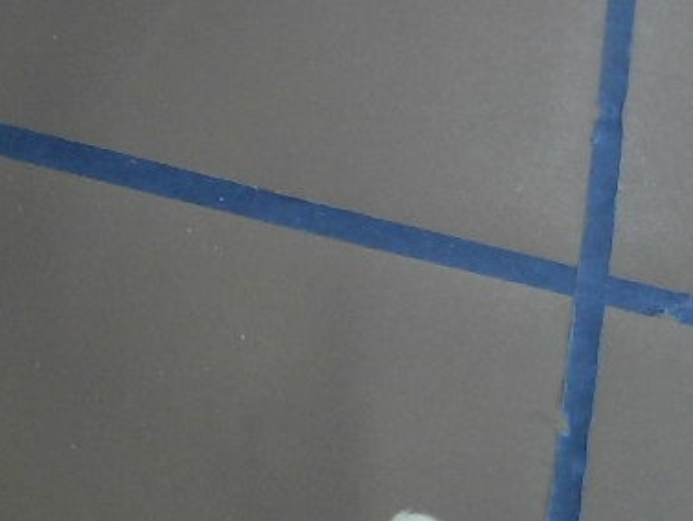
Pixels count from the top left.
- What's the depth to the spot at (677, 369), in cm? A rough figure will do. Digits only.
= 25
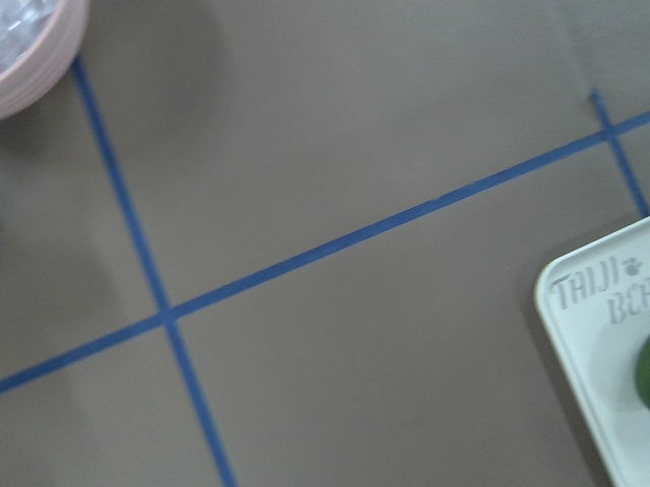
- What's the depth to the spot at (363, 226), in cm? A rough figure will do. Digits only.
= 39
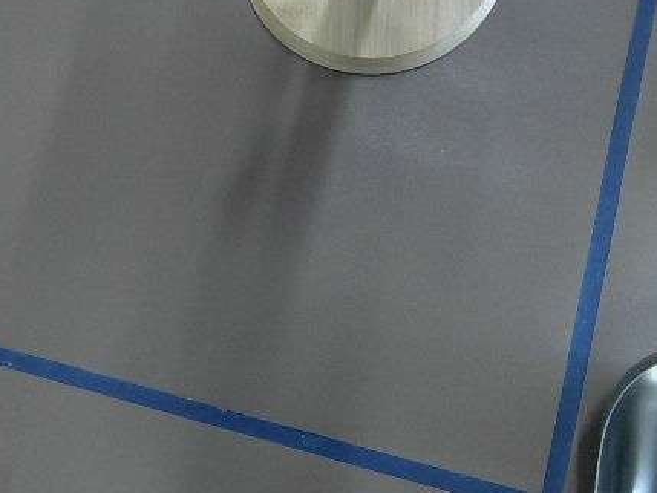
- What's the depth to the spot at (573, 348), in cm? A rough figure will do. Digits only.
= 38
